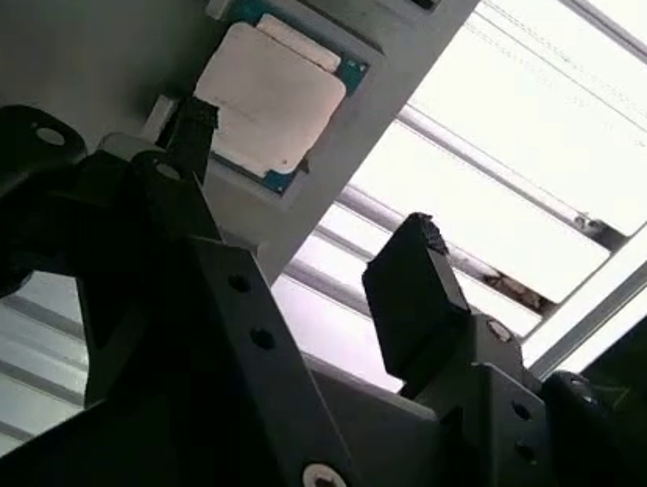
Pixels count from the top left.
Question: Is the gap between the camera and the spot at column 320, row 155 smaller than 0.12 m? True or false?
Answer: False.

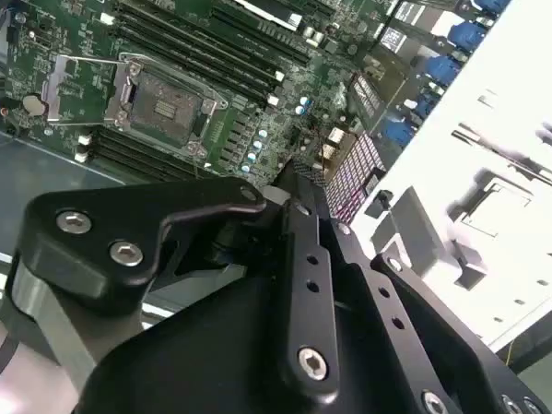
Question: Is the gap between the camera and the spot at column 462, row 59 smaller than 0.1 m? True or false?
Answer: False.

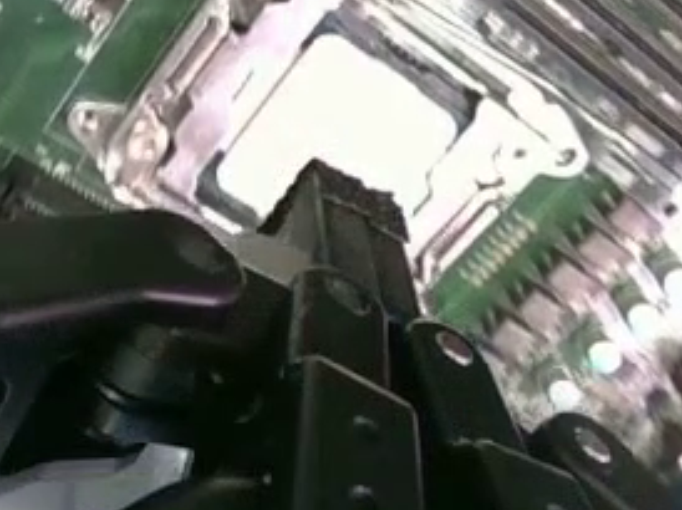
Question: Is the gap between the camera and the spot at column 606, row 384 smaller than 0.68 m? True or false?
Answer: True.

